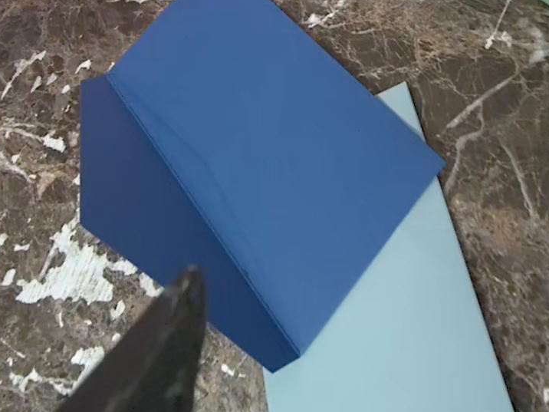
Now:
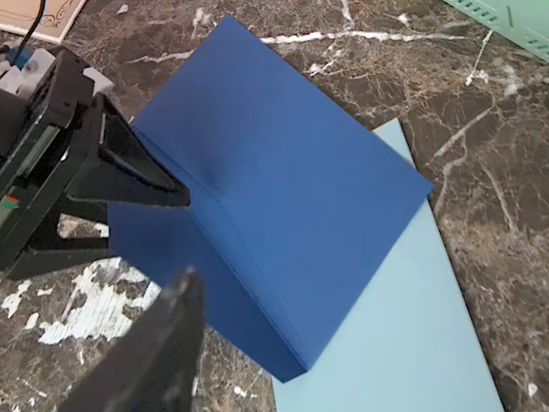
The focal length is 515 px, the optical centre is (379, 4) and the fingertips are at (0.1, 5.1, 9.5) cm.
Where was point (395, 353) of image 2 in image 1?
[397, 344]
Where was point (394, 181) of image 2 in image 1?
[401, 156]
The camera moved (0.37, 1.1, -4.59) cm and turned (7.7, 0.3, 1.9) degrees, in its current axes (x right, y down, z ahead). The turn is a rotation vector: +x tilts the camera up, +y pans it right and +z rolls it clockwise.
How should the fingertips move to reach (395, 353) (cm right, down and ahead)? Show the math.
In image 1: (397, 344)
Lens distortion: small
Corrected for the turn = (397, 344) rotated by (-7.7, -0.3, -1.9) degrees = (410, 453)
Shift in y = 453 − 353 = 100 px
Pixels from centre = 453 − 4 = 449 px
Depth = (focal length × move down − pixels from centre × move ahead) ÷ shift = (515 × 1.1 − 449 × (-4.59)) ÷ 100 = (566.5 − (-2060.91)) ÷ 100 = 2627.41 ÷ 100 = 26.3 cm
Right of the camera ≈ 0.8 cm
Down from the camera ≈ 16.6 cm
From the fingertips = (right, down, depth) − fingertips = (0.8, 16.6, 26.3) − (0.1, 5.1, 9.5) = (0.7, 11.5, 16.8) cm
Between the fingers? no
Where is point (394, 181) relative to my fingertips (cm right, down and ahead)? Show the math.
In image 1: (401, 156)
Lens distortion: small
Corrected for the turn = (401, 156) rotated by (-7.7, -0.3, -1.9) degrees = (406, 234)
Shift in y = 234 − 181 = 53 px
Pixels from centre = 234 − 4 = 230 px
Depth = (focal length × move down − pixels from centre × move ahead) ÷ shift = (515 × 1.1 − 230 × (-4.59)) ÷ 53 = (566.5 − (-1055.7)) ÷ 53 = 1622.2 ÷ 53 = 30.6 cm
Right of the camera ≈ 0.9 cm
Down from the camera ≈ 9.7 cm
From the fingertips = (right, down, depth) − fingertips = (0.9, 9.7, 30.6) − (0.1, 5.1, 9.5) = (0.8, 4.6, 21.1) cm
Between the fingers? no
